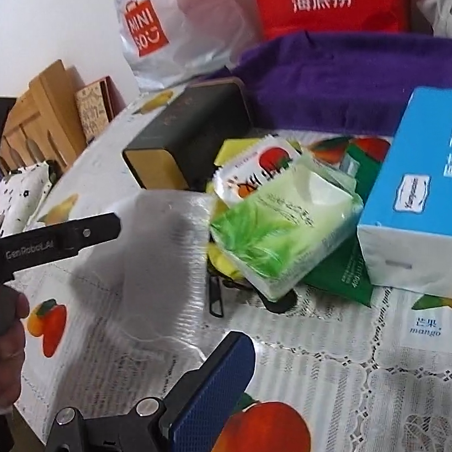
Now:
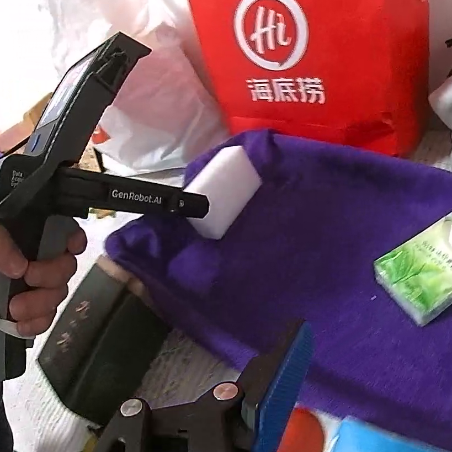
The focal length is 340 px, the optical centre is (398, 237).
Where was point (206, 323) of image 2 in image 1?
[299, 95]
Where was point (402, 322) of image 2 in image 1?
hidden
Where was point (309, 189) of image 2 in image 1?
[341, 59]
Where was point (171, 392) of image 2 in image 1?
hidden
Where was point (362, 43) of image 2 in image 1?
out of view
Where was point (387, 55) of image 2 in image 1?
out of view
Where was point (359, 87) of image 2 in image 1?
out of view
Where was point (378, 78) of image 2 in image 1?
out of view
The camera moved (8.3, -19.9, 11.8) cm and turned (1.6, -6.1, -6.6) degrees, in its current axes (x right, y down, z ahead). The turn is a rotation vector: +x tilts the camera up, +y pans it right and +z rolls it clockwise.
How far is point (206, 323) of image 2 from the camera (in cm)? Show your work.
Same point in image 1: (299, 95)
Lens distortion: too large to triangulate
Estimated depth ≈ 19.9 cm
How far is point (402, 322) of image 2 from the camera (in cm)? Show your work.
Same point in image 1: hidden, so can't triangulate
Estimated depth ≈ 23.4 cm
